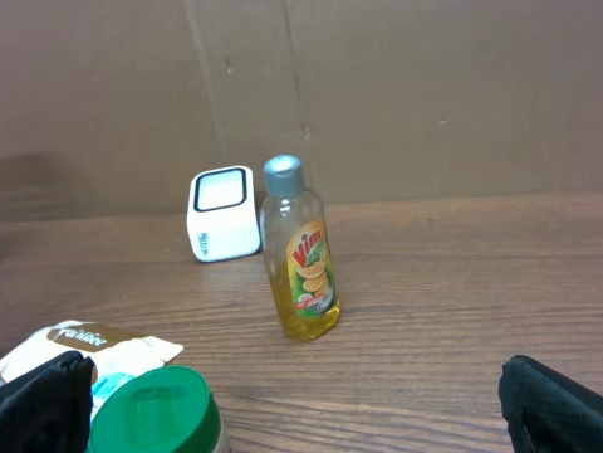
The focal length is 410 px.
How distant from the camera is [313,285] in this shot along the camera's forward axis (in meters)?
0.351

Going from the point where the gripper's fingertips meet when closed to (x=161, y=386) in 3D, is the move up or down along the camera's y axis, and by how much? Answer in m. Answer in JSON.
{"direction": "down", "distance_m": 0.059}

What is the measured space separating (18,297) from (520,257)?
62.1 cm

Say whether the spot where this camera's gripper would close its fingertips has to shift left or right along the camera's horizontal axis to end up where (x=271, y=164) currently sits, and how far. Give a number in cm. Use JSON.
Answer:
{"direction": "left", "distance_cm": 2.4}

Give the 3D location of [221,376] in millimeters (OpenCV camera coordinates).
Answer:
(-68, 129, 350)

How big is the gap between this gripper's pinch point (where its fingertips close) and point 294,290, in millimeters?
257

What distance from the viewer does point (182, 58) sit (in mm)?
600

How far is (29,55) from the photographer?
2.178 feet

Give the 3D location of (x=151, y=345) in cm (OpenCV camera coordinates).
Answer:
(-14.7, 11.6, 40.0)

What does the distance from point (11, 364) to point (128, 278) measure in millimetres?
183

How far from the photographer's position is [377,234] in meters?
0.530

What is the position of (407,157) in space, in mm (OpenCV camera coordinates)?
(152, -98, 581)

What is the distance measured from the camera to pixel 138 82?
63.5 centimetres

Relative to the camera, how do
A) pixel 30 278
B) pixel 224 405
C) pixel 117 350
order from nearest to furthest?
pixel 224 405 → pixel 117 350 → pixel 30 278

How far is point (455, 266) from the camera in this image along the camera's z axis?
1.432 ft

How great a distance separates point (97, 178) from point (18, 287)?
0.811 ft

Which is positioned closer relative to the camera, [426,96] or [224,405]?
[224,405]

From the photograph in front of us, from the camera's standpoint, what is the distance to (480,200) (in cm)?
56.7

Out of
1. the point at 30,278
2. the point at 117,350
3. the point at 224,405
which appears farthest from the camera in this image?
the point at 30,278

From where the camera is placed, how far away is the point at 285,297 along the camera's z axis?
14.13 inches

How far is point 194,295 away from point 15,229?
543 millimetres

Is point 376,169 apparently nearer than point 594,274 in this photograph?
No

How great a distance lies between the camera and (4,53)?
674 mm

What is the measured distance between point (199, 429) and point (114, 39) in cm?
60.4

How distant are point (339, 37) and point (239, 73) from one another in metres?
0.154

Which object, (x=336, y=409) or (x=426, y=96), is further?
(x=426, y=96)

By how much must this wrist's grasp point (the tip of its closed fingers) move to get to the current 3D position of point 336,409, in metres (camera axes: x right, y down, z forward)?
(0.025, 0.101, 0.206)
